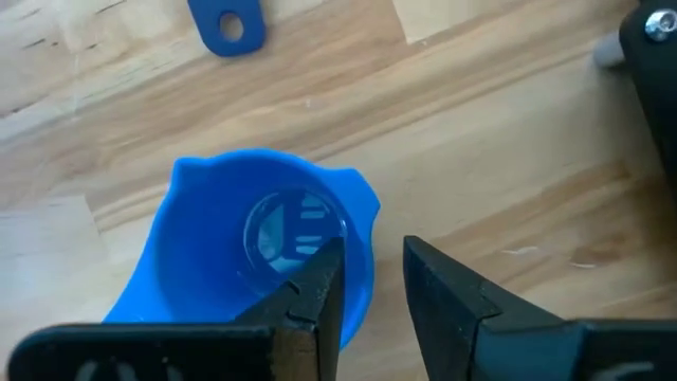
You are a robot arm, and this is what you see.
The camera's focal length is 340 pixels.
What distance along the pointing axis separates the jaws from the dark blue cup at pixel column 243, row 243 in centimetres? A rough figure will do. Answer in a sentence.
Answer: The approach-axis offset between the TCP and the dark blue cup at pixel column 243, row 243 is 4 cm.
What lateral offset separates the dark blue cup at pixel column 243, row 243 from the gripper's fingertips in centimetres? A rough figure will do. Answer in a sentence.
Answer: The side-to-side move that centers the gripper on the dark blue cup at pixel column 243, row 243 is 6 cm left.
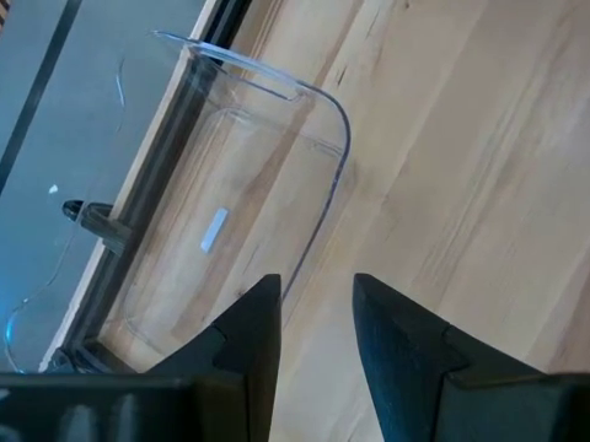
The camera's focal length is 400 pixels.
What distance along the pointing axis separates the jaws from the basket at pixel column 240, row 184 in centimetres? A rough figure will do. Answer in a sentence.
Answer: The approach-axis offset between the TCP and the basket at pixel column 240, row 184 is 24 cm.
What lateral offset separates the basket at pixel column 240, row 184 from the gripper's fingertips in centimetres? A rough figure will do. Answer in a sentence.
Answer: The side-to-side move that centers the gripper on the basket at pixel column 240, row 184 is 5 cm left.
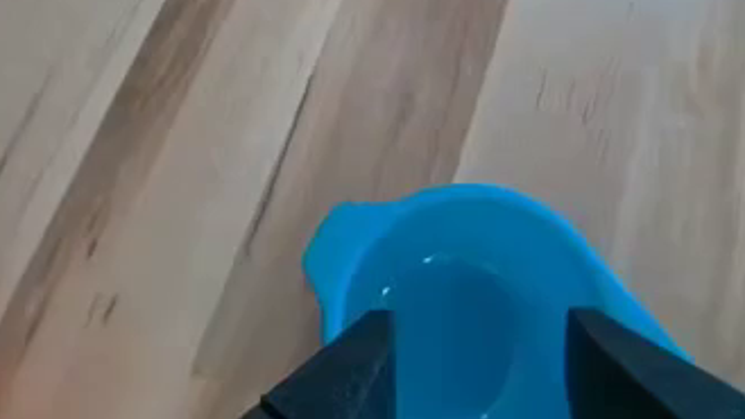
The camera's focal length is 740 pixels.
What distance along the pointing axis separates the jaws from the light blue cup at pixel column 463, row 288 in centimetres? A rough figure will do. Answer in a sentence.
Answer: The approach-axis offset between the TCP and the light blue cup is 6 cm.
